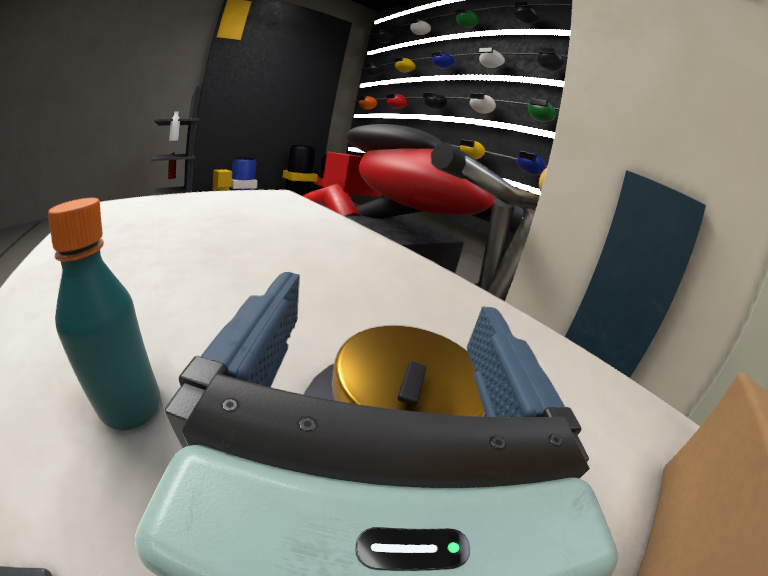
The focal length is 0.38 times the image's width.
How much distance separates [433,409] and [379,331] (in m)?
0.074

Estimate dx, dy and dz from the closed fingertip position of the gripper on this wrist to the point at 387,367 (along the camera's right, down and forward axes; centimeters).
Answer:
(0.0, 3.4, 1.8)

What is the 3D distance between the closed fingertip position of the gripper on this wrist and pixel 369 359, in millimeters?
39

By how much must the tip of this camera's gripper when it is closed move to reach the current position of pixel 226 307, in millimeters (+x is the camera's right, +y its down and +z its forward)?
(-170, 7, 131)

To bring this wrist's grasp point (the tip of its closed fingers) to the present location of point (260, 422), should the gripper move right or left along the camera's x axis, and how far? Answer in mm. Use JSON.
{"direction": "left", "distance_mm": 28}

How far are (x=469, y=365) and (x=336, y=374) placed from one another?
0.088 metres

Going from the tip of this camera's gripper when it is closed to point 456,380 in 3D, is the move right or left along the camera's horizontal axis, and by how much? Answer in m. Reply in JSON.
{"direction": "right", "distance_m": 0.042}

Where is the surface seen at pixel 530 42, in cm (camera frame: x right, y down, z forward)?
(166.1, -278.4, 223.3)

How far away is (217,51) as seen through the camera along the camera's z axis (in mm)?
2964

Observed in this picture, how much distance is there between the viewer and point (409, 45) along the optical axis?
3452mm

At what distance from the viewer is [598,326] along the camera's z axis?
1.803 ft

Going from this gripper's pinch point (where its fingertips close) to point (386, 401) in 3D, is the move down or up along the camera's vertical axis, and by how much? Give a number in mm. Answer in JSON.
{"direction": "down", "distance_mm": 46}

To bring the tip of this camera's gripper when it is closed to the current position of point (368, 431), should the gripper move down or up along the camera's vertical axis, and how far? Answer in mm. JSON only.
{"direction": "down", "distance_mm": 17}

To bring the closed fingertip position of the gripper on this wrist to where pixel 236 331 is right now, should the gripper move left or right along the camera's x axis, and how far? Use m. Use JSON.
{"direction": "left", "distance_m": 0.053}

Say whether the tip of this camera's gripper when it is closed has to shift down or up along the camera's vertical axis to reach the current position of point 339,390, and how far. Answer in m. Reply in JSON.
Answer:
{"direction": "down", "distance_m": 0.042}

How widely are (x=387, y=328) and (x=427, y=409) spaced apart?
0.250 ft

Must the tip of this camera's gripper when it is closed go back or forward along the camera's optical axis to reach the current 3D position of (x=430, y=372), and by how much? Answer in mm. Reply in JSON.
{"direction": "forward", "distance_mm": 21}

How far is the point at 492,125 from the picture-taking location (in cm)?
283.3

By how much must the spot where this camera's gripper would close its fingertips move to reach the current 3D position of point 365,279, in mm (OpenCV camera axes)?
(-28, -25, 262)

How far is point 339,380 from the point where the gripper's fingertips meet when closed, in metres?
0.046
